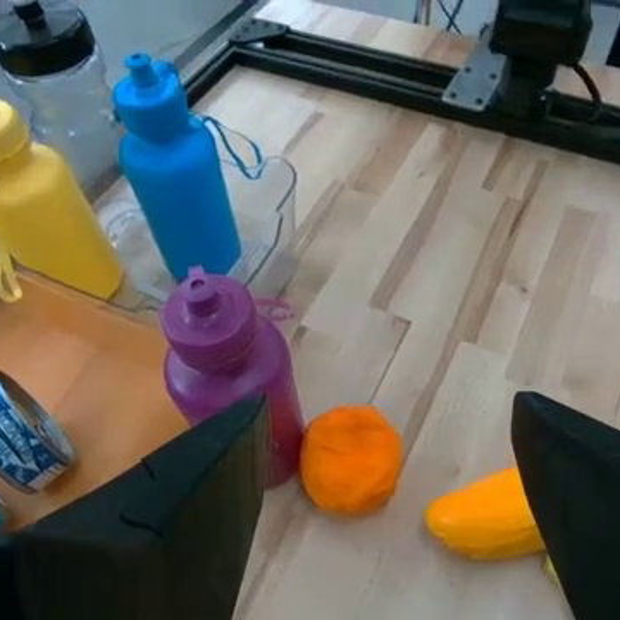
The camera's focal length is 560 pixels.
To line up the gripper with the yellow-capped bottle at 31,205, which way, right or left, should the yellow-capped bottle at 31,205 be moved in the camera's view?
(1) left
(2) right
(2) right
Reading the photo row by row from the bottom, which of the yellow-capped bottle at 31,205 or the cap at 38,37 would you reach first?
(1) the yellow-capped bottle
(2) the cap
(1) the yellow-capped bottle
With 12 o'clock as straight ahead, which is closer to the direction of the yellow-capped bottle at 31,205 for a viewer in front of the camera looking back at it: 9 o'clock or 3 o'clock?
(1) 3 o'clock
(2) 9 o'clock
(1) 3 o'clock
